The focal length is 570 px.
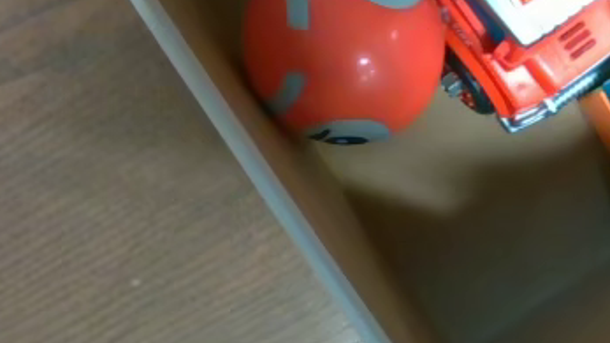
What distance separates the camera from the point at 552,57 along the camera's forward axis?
0.153 meters

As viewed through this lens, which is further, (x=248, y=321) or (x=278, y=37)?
(x=248, y=321)

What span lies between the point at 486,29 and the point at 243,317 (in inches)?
5.37

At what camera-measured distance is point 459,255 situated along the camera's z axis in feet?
0.665

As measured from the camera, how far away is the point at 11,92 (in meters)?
0.235

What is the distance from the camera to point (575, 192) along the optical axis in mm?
195

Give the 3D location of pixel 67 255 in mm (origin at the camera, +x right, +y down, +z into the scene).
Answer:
(-87, 32, 232)

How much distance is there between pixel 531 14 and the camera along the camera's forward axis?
13.6 centimetres

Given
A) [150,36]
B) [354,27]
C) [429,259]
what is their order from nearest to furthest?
[354,27] → [429,259] → [150,36]

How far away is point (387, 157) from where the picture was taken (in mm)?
208

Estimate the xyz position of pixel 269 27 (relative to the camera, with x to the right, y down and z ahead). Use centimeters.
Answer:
(-0.8, -3.7, 14.9)

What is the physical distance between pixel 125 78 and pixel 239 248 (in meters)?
0.077

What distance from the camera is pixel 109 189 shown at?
229 millimetres

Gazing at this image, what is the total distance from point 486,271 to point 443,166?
4.2cm

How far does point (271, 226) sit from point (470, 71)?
0.094 meters

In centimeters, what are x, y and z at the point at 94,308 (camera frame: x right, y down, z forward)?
(-7.8, 5.2, 23.0)

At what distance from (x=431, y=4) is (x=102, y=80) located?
134 millimetres

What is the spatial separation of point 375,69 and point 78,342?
6.36 inches

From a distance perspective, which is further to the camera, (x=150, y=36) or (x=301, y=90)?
(x=150, y=36)

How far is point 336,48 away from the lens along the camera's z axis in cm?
14.2

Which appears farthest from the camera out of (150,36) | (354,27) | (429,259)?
(150,36)

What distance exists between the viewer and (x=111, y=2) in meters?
0.229

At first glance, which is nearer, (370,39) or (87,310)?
(370,39)
